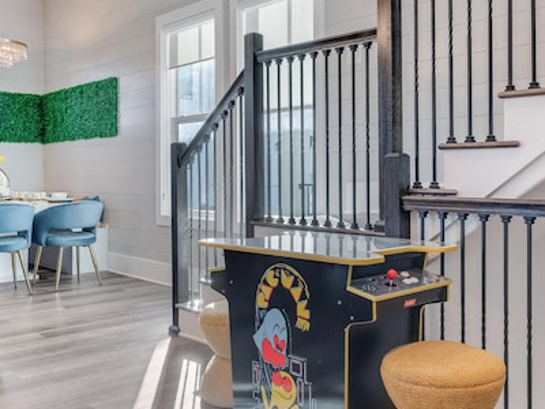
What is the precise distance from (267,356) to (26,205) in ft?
12.4

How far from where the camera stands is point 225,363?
294 cm

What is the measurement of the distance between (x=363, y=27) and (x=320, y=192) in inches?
46.6

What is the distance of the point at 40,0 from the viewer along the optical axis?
8.00 metres

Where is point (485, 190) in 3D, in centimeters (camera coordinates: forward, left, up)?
(233, -86, 6)

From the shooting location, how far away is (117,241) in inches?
266

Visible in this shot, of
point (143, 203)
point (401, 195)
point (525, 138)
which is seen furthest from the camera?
point (143, 203)

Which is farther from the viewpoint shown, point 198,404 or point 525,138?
point 198,404

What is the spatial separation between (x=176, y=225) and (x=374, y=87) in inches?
65.5

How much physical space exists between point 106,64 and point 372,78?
3.95 meters

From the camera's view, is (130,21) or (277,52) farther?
(130,21)

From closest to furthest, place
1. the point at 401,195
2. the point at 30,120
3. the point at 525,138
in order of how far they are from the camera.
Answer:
1. the point at 525,138
2. the point at 401,195
3. the point at 30,120

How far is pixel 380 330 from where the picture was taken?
90.1 inches

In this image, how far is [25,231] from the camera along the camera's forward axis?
558 centimetres

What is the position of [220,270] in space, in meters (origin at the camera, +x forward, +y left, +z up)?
(2.68, 0.23, -0.29)

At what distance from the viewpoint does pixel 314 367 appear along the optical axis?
229 cm

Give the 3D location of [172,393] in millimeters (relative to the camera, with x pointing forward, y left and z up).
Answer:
(3072, 505, -955)

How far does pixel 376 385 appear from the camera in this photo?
230 cm

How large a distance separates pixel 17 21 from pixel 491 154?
728cm

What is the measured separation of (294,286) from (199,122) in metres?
3.57

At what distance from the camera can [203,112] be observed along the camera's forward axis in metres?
5.59

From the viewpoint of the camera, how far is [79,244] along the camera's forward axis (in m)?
5.92

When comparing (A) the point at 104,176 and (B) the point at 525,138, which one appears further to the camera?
(A) the point at 104,176
